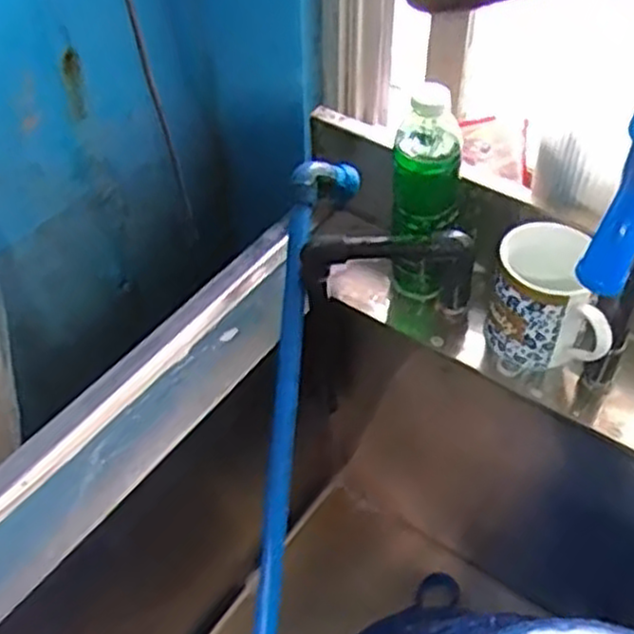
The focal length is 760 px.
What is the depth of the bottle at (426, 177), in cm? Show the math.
Edge pixels: (429, 81), (423, 300)
True span ≈ 19.7 cm
Apparent span = √((429 − 423)² + (300 − 81)²) = 219 px
Distance = focal length × true span / apparent span = 760 × 19.7 / 219 = 68.4 cm
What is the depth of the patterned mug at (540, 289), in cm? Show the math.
Edge pixels: (544, 221), (544, 370)
True span ≈ 13.2 cm
Apparent span = 370 − 221 = 149 px
Distance = focal length × true span / apparent span = 760 × 13.2 / 149 = 67.3 cm
